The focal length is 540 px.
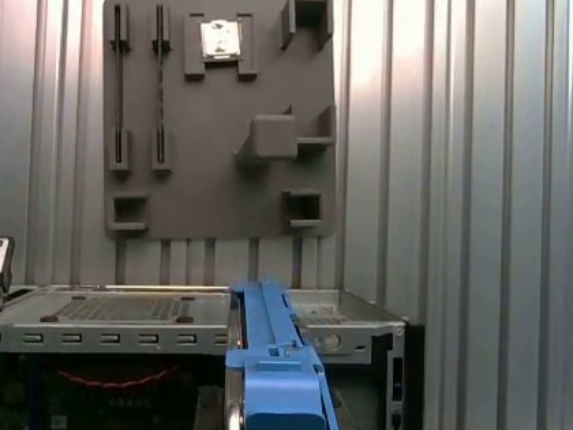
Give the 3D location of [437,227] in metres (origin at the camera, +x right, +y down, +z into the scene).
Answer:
(0.140, 0.011, 0.520)

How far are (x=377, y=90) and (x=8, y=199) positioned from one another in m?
0.35

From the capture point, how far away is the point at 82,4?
0.47m

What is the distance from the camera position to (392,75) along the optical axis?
0.52m

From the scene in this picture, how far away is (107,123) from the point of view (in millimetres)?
459

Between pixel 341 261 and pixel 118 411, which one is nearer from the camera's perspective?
pixel 118 411

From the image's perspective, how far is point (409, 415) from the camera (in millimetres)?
336

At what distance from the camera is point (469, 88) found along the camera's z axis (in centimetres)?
52.7

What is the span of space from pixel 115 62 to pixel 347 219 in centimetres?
25.2

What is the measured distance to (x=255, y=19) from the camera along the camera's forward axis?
1.564ft

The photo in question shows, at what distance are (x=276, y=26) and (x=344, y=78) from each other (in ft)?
0.26

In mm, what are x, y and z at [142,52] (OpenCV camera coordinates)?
(-128, -144, 465)

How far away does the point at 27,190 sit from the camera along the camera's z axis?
46.0 centimetres

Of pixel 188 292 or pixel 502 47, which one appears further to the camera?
pixel 502 47

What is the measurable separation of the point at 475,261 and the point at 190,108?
0.986ft

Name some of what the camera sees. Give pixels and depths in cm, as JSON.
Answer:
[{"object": "grey fixture plate", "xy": [214, 116], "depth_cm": 47.7}]

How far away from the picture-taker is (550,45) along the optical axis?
0.54 metres

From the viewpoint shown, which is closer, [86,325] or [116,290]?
[86,325]
